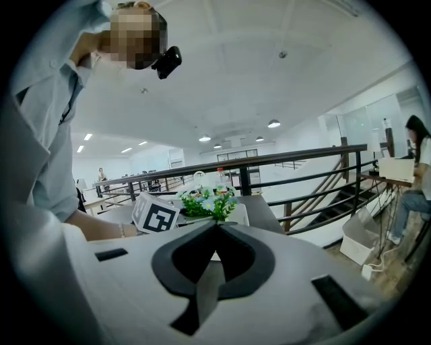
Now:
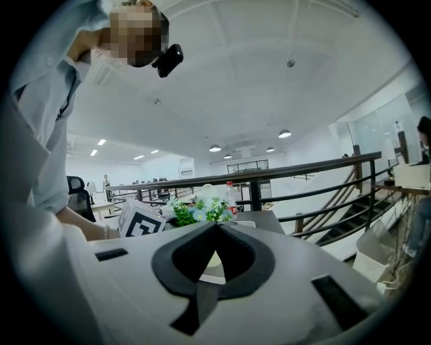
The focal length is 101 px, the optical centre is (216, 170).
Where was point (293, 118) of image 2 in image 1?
[283, 109]
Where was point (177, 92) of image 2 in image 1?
[165, 81]
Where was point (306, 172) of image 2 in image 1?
[295, 159]
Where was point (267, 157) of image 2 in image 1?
[257, 146]
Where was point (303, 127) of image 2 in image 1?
[292, 118]
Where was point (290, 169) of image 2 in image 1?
[279, 156]
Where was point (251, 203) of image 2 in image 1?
[241, 189]
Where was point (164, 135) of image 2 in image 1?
[152, 126]
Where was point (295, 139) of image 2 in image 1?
[284, 129]
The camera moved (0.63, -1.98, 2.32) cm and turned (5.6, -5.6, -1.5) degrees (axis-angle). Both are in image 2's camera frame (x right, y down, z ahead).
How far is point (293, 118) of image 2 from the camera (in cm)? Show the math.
Match in image 1: (283, 109)
Lens distortion: too large to triangulate
Depth ≈ 381.4 cm
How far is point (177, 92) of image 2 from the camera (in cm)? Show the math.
Match in image 1: (165, 81)
Lens distortion: too large to triangulate
Depth ≈ 249.1 cm
